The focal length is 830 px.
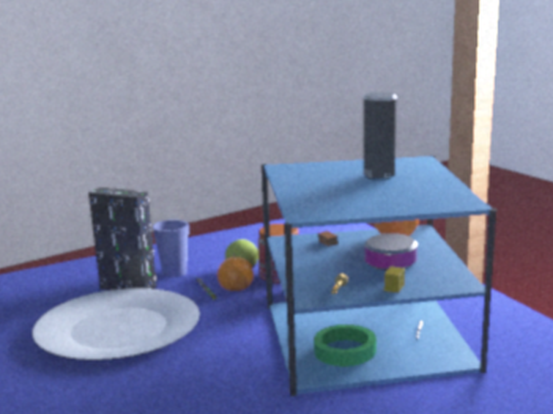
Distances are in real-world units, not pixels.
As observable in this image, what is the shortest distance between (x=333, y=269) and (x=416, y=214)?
20.9 cm

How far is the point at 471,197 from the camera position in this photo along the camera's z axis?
1227mm

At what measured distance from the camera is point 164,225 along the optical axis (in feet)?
5.530

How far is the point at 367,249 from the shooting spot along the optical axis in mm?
1314

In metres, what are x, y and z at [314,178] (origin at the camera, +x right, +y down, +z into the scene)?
(0.062, -0.046, 1.344)

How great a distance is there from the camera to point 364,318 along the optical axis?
1.436 metres

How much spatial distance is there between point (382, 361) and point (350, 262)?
16.9cm

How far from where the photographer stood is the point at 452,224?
2.640 metres

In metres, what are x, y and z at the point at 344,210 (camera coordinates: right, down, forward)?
(0.097, 0.004, 1.188)

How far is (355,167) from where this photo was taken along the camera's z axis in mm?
1400

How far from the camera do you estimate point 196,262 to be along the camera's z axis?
1.742 metres

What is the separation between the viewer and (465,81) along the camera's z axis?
97.12 inches

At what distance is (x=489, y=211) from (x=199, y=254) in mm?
774
